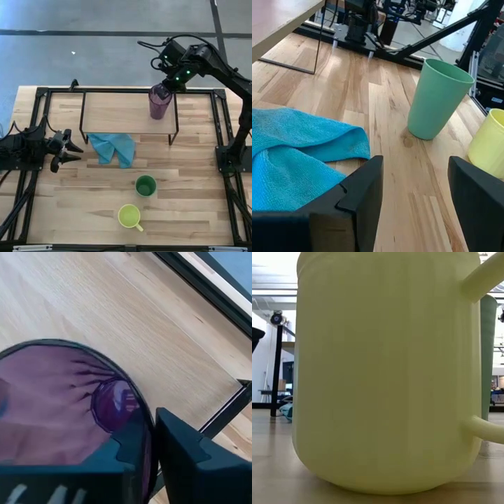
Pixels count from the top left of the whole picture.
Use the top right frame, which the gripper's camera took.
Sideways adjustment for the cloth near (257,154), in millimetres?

Left by 142 mm

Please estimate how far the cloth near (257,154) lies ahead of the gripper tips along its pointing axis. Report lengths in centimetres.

9.1 cm

